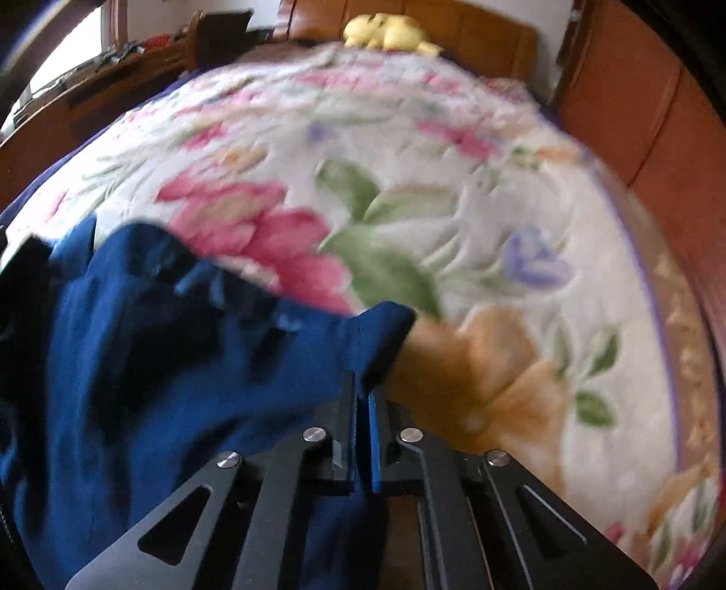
Prompt: The surface at (x=128, y=382) further away than the surface at (x=401, y=465)?
Response: yes

Prompt: In this picture, how far from the camera is the surface at (x=274, y=526) (cm)? No need to be exact.
Response: 4 cm

Prompt: In this picture, how far from the camera is the surface at (x=491, y=526) (cm)? No need to be exact.
Response: 5 cm

Prompt: Can you tell me which is farther away, the surface at (x=375, y=400) or the surface at (x=443, y=516)?
Response: the surface at (x=375, y=400)

Prompt: What's the distance to the surface at (x=329, y=435) from the camera position (cm)? No need to be exact.
Response: 7 cm

Prompt: how far between the surface at (x=375, y=400) and the surface at (x=274, y=526)
Give it in cm. No need to be exact.
Response: 5 cm

